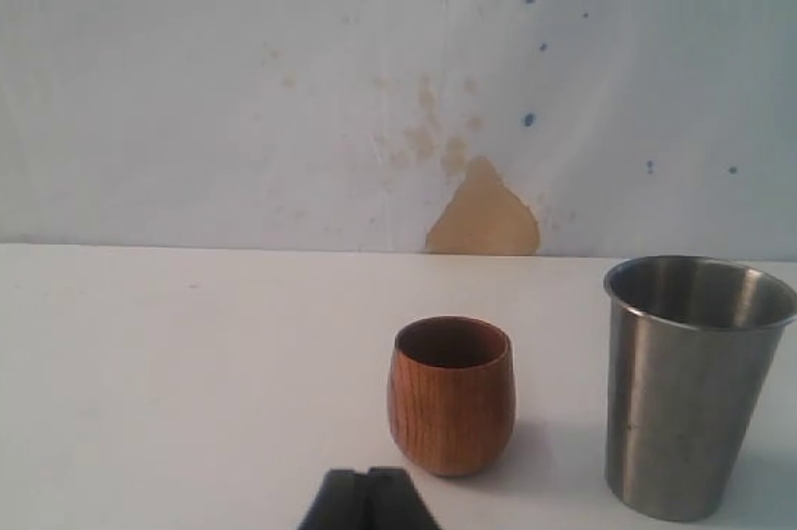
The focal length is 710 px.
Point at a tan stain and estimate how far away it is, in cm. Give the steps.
Pixel: (484, 216)
Edge pixels: (450, 201), (535, 252)
Span in pixels = √((535 − 450)² + (252 − 201)²) = 99 px
Physical span ≈ 9.7 cm
Depth = focal length × physical span / span in pixels = 710 × 9.7 / 99 = 69.6 cm
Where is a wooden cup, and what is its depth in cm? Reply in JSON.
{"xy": [453, 395], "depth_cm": 39.5}
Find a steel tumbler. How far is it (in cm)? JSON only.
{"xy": [689, 386], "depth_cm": 34.5}
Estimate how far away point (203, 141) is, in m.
0.69
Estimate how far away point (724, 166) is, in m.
0.63
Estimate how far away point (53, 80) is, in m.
0.68
